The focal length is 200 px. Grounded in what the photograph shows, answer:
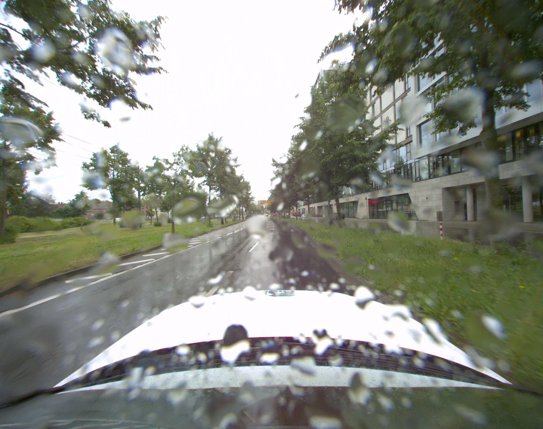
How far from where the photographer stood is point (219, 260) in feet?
23.2

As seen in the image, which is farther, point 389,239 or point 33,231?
point 33,231

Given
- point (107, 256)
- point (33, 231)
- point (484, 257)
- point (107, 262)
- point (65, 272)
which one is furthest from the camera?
point (33, 231)

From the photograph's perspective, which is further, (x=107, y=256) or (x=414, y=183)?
(x=414, y=183)

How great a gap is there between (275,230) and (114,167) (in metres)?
60.6

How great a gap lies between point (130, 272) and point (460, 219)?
90.5 feet

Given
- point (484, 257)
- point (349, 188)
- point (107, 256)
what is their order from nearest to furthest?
point (484, 257), point (107, 256), point (349, 188)

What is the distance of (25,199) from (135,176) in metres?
14.4

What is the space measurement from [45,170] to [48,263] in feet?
53.7

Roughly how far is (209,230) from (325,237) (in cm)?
1207

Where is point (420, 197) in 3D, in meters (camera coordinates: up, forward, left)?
(1.89, 24.00, -17.21)

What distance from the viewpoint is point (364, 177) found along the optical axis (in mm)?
14236

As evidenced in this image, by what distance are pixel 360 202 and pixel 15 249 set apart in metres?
41.9

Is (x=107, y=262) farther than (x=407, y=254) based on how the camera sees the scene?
Yes

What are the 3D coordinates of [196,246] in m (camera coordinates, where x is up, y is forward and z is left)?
(-1.68, 10.53, 4.09)

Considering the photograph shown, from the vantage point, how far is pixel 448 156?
20.4 metres

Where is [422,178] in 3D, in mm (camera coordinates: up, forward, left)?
(4053, 23954, -17353)

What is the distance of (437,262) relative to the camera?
463cm

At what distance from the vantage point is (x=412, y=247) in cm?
694

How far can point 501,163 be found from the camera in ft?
51.8

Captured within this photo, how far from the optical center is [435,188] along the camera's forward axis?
71.8 ft

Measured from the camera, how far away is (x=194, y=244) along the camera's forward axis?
11192 millimetres

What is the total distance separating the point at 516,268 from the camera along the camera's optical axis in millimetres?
4240
